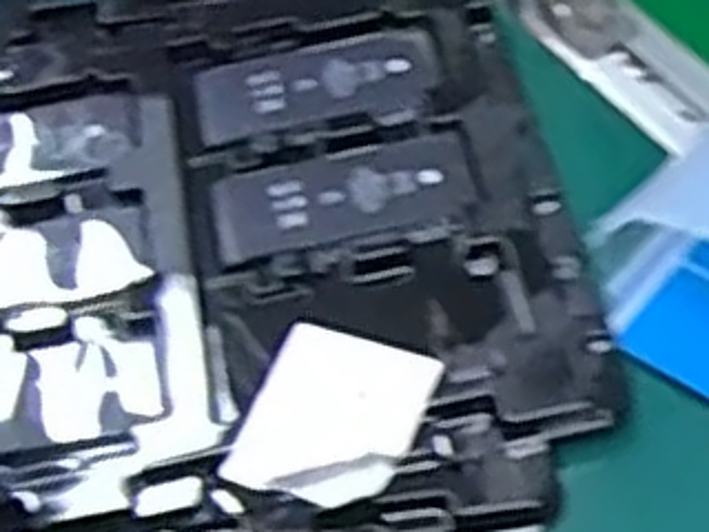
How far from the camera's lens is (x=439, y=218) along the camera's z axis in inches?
19.58

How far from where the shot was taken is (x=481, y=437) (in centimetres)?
44.9

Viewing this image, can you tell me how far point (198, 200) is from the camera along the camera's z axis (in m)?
0.52

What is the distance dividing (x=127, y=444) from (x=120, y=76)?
0.538 ft

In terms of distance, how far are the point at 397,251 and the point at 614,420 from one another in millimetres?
96

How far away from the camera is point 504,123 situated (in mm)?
511

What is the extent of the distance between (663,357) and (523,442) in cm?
6.5

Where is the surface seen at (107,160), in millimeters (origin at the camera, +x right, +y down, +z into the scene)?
(-92, -40, 530)

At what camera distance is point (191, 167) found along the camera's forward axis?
0.53 metres

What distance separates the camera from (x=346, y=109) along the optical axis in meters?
0.53

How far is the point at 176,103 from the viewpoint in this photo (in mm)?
540

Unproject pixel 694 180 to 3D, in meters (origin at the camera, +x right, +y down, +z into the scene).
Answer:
(0.114, -0.029, 0.468)

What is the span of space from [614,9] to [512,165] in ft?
0.34

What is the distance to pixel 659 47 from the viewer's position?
0.56m

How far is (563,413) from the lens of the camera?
450 millimetres

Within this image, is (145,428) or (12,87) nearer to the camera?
(145,428)

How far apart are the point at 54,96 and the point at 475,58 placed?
164mm

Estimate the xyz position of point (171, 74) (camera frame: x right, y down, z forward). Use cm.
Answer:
(-7.2, -7.5, 55.2)

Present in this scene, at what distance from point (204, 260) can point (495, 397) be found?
4.61 inches

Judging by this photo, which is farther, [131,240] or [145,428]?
[131,240]

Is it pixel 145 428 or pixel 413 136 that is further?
pixel 413 136
